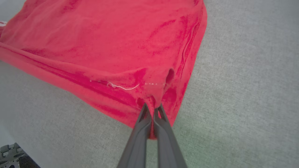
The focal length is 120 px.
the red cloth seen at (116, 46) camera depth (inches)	7
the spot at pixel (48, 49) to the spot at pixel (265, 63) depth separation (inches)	2
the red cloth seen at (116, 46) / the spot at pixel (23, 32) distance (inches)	8
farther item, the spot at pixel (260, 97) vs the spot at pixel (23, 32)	spot at pixel (23, 32)
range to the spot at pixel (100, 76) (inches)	6
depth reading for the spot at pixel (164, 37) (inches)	7
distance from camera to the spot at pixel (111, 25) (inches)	8
